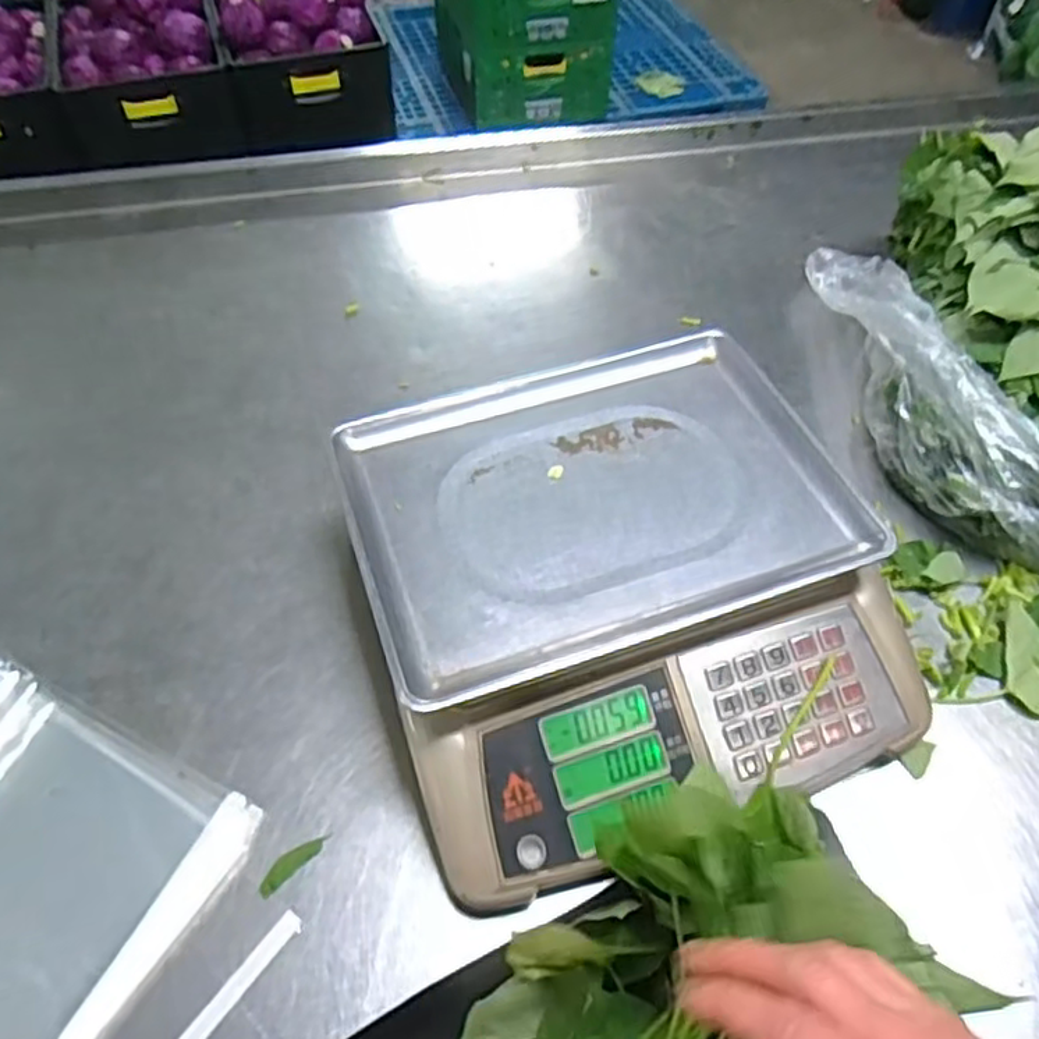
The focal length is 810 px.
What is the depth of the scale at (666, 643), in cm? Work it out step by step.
Endpoints: (389, 677), (893, 541)
Physical size: about 37.6 cm
Size in pixels = sqrt((893 - 389)^2 + (677 - 541)^2) = 522 px
Distance from the camera = focal length * physical size / size in pixels = 810 * 37.6 / 522 = 58.3 cm
